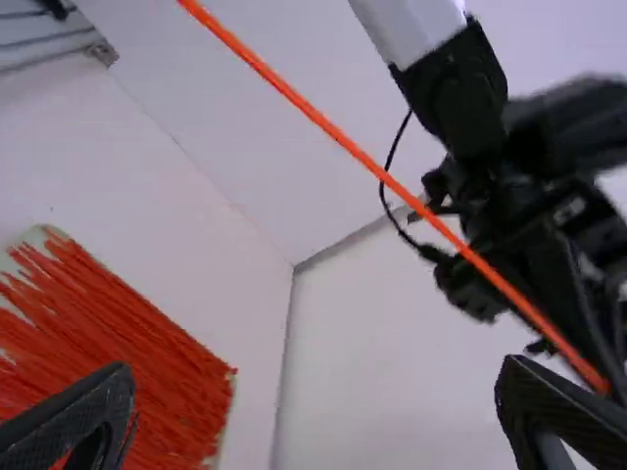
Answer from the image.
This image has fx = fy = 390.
Need depth of pixel [524, 439] from the camera.
Answer:
8.4 centimetres
I'm wondering how far pixel [143, 400] is from pixel [50, 268].
Answer:
19.8 centimetres
What's the camera's distance to pixel [227, 183]?
Answer:
89.5 centimetres
What distance is there between pixel [78, 175] and pixel [524, 439]?
Answer:
64.4 centimetres
What depth does the camera see pixel [54, 217] at?
Answer:
50.2 centimetres
Pixel [143, 400] or pixel [78, 175], which one's closer?
Answer:
pixel [143, 400]
